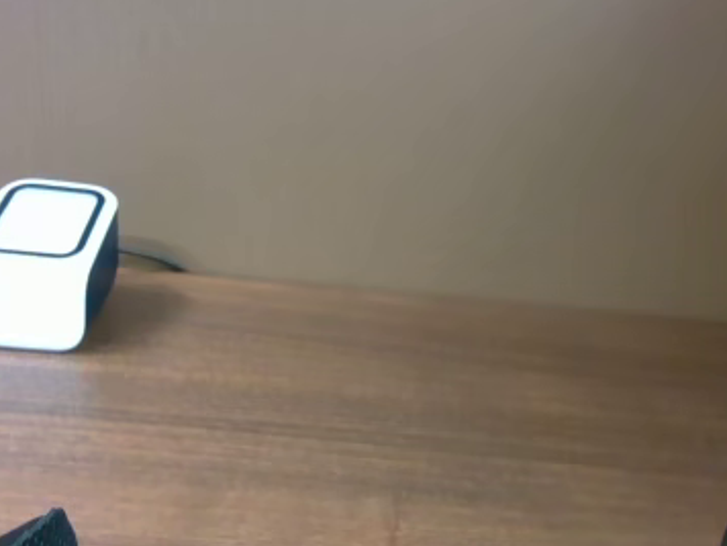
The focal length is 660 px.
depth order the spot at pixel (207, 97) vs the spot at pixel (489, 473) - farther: the spot at pixel (207, 97)
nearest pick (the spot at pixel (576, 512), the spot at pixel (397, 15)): the spot at pixel (576, 512)
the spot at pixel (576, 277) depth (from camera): 66 centimetres
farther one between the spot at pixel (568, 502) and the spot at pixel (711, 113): the spot at pixel (711, 113)
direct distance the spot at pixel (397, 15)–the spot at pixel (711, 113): 30 centimetres
